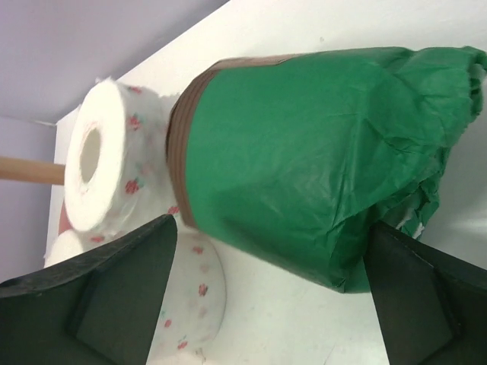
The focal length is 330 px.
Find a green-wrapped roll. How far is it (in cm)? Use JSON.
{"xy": [313, 136], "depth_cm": 11.9}
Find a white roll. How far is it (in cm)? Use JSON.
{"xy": [119, 194], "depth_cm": 20.7}
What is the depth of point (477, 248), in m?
0.170
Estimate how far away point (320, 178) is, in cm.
11.5
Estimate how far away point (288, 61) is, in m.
0.149
